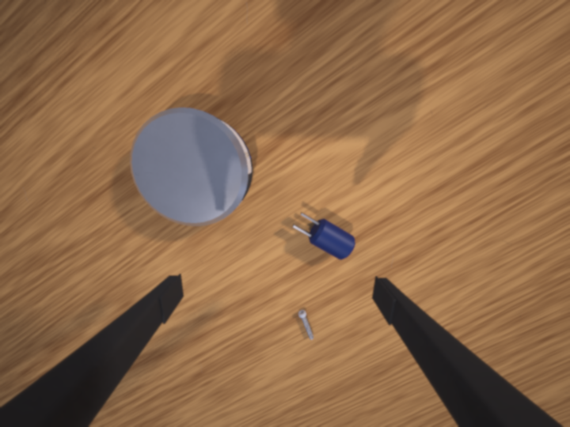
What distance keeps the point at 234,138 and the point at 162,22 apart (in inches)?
4.12

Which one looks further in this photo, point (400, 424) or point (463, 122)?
point (400, 424)

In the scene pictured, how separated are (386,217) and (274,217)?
0.105m

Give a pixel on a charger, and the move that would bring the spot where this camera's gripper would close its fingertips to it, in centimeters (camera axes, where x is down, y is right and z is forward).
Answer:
(329, 238), offset (-1.6, 4.0, 6.9)

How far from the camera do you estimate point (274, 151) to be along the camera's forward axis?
7.22 inches

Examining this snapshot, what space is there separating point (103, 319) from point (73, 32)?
0.259 metres

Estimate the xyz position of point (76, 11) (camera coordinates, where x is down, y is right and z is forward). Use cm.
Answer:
(-14.7, -15.1, 15.5)

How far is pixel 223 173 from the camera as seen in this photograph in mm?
153

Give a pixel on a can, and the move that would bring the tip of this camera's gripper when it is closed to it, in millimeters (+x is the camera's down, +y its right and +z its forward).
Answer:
(190,166), offset (-71, -64, 42)

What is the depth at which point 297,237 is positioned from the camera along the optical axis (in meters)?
0.205

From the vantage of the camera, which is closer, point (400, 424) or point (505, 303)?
point (505, 303)

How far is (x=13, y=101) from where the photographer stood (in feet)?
0.560

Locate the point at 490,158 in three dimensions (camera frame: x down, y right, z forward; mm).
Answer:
(-48, 179, 187)

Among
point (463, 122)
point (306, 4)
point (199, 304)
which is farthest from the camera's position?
point (199, 304)

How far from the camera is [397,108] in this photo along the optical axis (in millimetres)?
176

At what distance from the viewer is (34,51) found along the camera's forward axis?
16.2 centimetres

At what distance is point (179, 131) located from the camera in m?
0.145

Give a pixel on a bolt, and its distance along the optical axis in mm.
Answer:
(305, 323), 224 mm

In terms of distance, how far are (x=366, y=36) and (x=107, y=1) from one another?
0.190m

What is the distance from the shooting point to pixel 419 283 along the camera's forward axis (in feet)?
0.722
